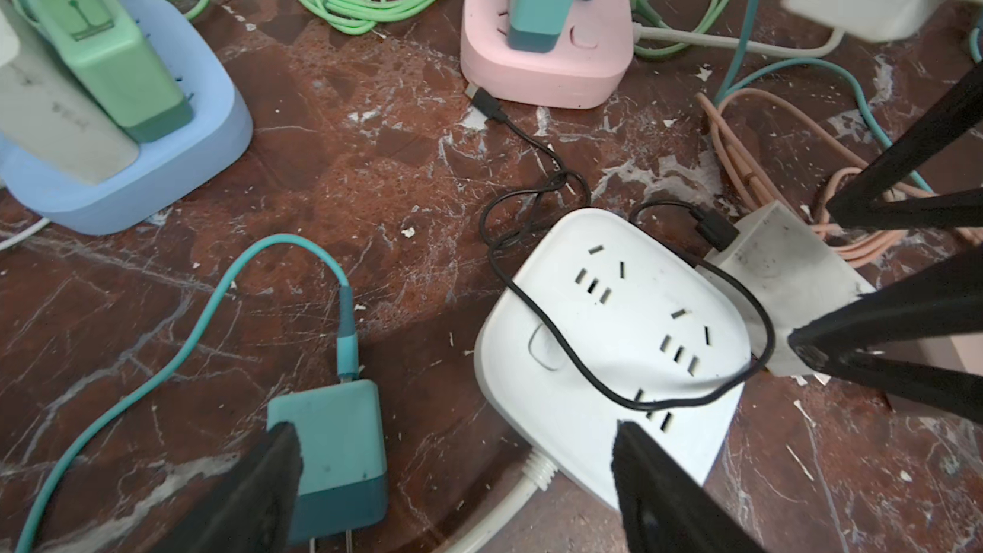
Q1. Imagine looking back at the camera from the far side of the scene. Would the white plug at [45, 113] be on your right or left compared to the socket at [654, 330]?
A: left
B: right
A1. B

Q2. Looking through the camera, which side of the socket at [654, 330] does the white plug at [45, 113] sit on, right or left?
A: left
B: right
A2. A

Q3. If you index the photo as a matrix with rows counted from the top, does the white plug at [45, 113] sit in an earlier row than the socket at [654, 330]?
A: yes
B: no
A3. A

